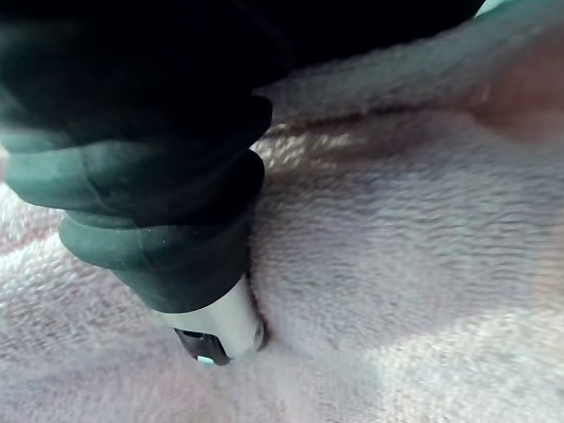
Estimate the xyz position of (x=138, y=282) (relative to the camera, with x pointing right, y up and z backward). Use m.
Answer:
(-0.029, -0.014, -0.061)

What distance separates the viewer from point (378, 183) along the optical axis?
0.070 meters

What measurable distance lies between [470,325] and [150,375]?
0.092 metres

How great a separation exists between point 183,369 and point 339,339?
50 millimetres

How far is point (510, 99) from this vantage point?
8.4 cm

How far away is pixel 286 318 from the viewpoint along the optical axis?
0.271 ft

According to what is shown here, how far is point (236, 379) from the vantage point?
9.3 centimetres

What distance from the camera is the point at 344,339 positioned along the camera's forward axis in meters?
0.081

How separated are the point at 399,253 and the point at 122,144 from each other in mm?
62

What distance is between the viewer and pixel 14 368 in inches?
3.08

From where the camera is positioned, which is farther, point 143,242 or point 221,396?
point 221,396

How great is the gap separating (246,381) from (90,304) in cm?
5.1

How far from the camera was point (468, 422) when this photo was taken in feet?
0.256

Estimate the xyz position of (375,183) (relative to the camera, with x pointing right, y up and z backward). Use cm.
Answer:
(2.2, 0.7, -7.0)

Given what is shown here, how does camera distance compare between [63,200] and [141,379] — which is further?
[141,379]

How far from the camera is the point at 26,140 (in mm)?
48

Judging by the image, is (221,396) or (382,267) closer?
(382,267)

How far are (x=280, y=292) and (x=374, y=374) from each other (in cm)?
3.7

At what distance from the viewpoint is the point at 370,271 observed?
0.072 meters

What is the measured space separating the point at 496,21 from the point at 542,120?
3.0 cm

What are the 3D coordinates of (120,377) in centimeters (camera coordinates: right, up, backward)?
(-4.8, -5.0, -8.7)
